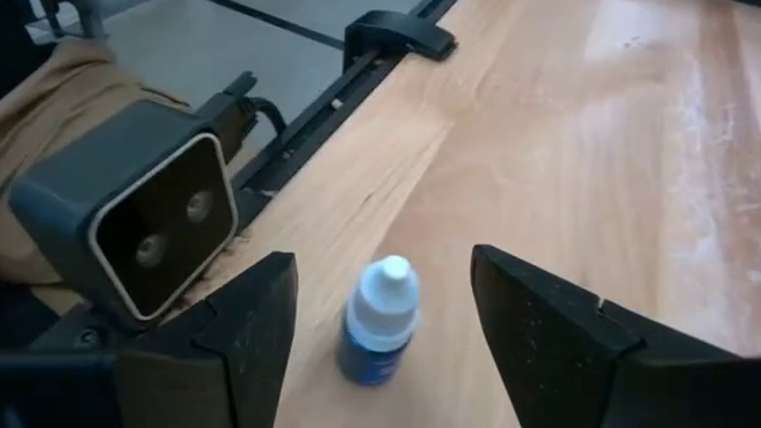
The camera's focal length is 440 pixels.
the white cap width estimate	17 mm
